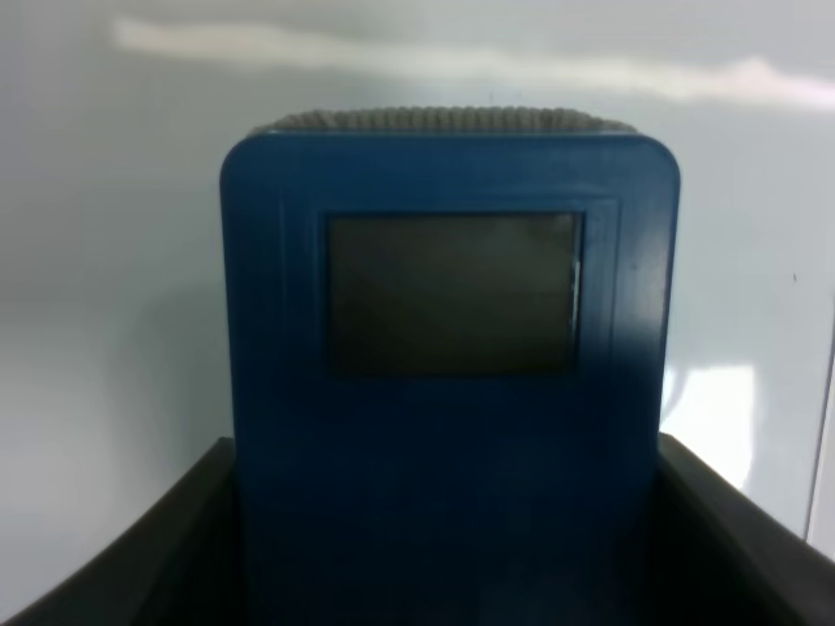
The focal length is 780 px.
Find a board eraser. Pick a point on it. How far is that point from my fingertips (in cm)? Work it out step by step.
Where the fingertips would meet: at (445, 519), depth ≈ 12.0 cm
Board eraser: at (450, 378), depth ≈ 10.4 cm
Ahead = object depth - fingertip depth = 10.4 - 12.0 = -1.6 cm
Right of the fingertips ≈ 0.0 cm
Down from the fingertips ≈ -2.3 cm
Distance = √(ahead² + right² + down²) = √((-1.6)² + 0.0² + (-2.3)²) = 2.8 cm
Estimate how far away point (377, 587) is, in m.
0.11
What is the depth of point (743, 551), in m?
0.09
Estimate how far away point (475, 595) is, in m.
0.11
